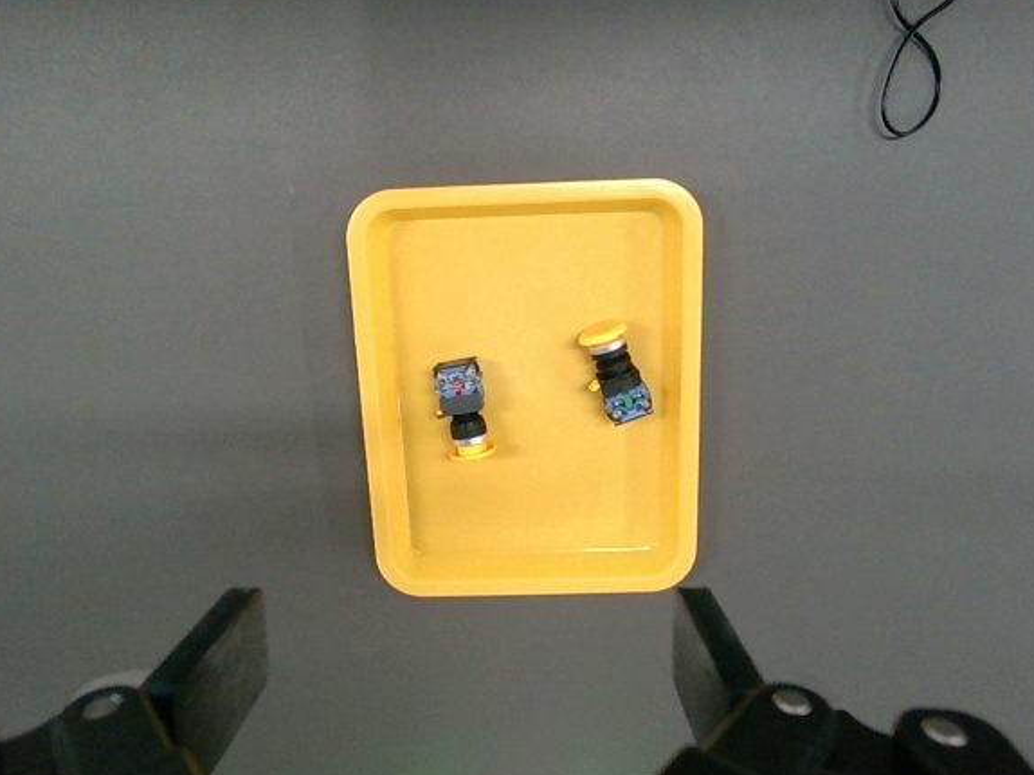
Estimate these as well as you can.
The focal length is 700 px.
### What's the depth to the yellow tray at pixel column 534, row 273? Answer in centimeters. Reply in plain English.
The yellow tray at pixel column 534, row 273 is at a depth of 55.0 cm.

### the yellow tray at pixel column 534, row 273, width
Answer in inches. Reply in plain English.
The physical width of the yellow tray at pixel column 534, row 273 comes out to 10.4 in.

